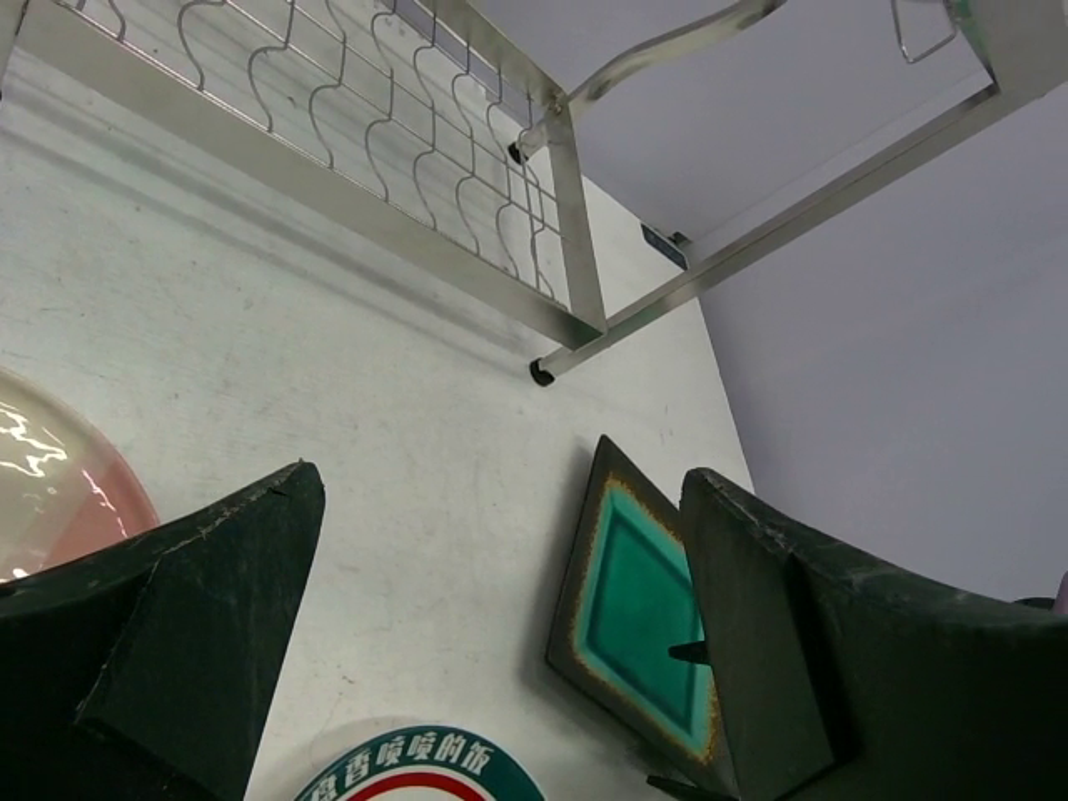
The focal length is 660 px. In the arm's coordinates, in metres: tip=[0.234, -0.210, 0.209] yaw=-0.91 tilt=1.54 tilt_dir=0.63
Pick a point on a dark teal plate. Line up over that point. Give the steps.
Dark teal plate: pixel (628, 608)
Going straight down, the gripper lands at: (143, 650)
Error right in the image ≈ 0.309 m
Error up in the image ≈ 0.096 m
Image right, in the arm's axes = (cos(yaw), sin(yaw)) = (cos(-0.91), sin(-0.91)) = (0.614, -0.790)
Image up, in the arm's axes = (-sin(yaw), cos(yaw)) = (0.790, 0.614)
Move = error right · image right + error up · image up = 0.309 · (0.614, -0.790) + 0.096 · (0.790, 0.614) = (0.266, -0.185) m
Goal = tip + move = (0.234, -0.210) + (0.266, -0.185) = (0.500, -0.395) m
Distance to move = √(0.266² + (-0.185)²) = 0.324 m
Lined up before the move (within 0.02 m)? 0.324 ≥ 0.02, so no
